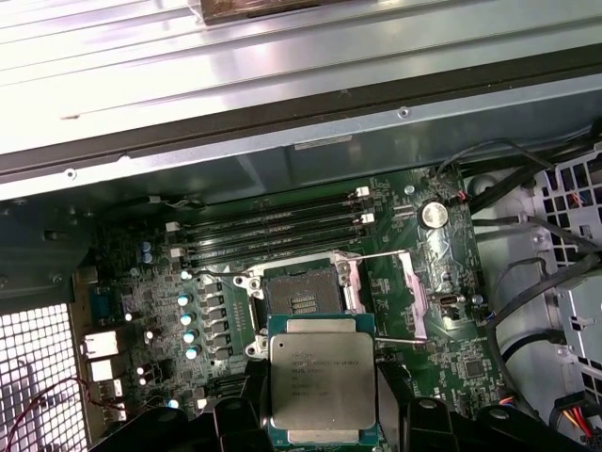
[request] What distance separates point (400, 114) from the camera? No need to be exact.
[reply] 6 inches
[request] Depth estimate for point (113, 373), please. No need to be exact.
[reply] 11 inches
[request] Does point (24, 281) or point (114, 207) sit farther from the camera?
[reply] point (114, 207)
[request] Guess how far point (465, 340) is from the lens. No need to be exact.
[reply] 11 inches
